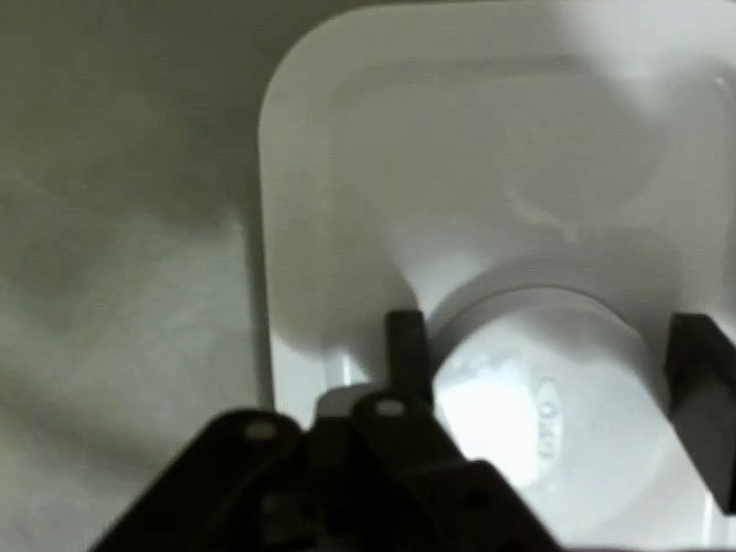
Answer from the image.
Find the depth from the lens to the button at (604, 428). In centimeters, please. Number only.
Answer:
18.9
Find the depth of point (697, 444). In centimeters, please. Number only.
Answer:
15.0
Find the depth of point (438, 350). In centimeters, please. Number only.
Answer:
19.3
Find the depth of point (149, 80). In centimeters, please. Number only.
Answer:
19.0
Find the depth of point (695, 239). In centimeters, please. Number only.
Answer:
19.7
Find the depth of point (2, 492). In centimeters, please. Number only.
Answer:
21.7
